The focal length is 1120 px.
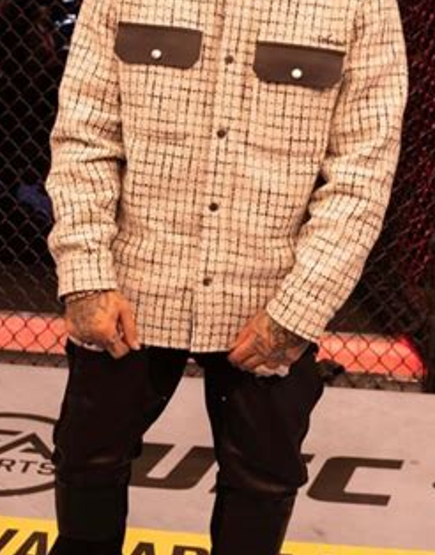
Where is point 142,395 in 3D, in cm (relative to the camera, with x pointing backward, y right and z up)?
(-175, -12, -18)

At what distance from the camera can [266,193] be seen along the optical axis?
163cm

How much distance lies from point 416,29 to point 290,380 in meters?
2.09

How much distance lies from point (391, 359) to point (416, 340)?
0.12 m

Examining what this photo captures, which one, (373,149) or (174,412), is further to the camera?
(174,412)

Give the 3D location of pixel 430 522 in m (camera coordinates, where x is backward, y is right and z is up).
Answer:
(-2.46, 0.46, -0.53)

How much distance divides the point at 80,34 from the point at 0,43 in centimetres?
392

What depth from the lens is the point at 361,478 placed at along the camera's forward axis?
2646 mm

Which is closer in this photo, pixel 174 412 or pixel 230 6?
pixel 230 6

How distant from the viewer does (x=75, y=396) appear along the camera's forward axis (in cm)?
175

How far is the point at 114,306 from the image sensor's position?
165 centimetres

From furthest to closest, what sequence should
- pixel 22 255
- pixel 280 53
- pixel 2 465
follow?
pixel 22 255
pixel 2 465
pixel 280 53

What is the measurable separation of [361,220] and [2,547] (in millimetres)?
1129

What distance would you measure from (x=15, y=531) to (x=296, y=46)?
4.18 feet

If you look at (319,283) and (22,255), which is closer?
(319,283)

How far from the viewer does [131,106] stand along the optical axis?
64.2 inches

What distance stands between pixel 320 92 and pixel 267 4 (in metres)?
0.15

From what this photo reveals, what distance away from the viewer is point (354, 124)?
1.62m

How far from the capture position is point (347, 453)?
2775mm

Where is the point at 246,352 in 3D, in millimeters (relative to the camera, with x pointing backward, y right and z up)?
(-1641, 42, -109)

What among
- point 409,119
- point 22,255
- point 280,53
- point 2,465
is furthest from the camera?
point 22,255

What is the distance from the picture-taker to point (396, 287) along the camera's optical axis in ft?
12.5

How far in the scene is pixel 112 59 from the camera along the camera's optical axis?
1.64m
